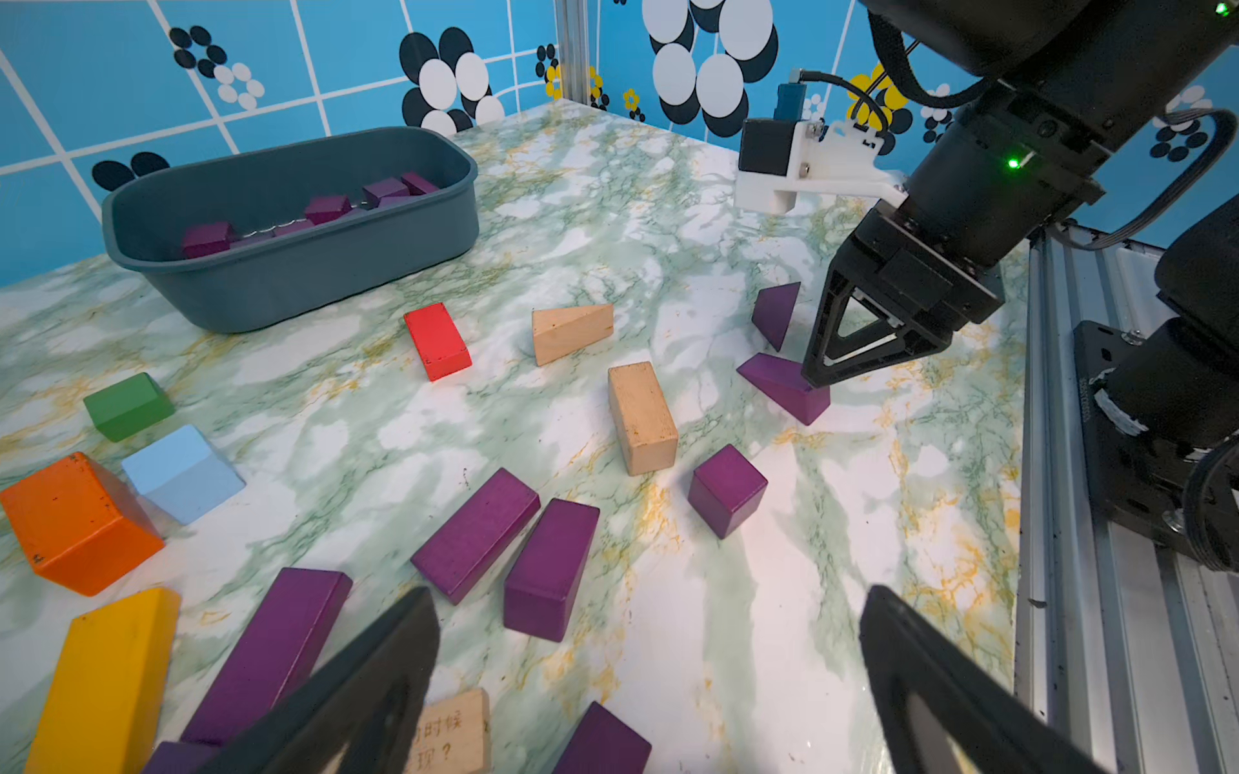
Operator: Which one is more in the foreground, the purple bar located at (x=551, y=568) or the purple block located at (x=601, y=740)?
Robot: the purple block
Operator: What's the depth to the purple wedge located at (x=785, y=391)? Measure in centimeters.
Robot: roughly 29.6 centimeters
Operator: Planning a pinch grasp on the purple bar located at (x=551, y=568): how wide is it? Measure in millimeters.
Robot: roughly 32 millimeters
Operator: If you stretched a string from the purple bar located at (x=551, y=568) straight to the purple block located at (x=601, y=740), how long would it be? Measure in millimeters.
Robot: roughly 65 millimeters
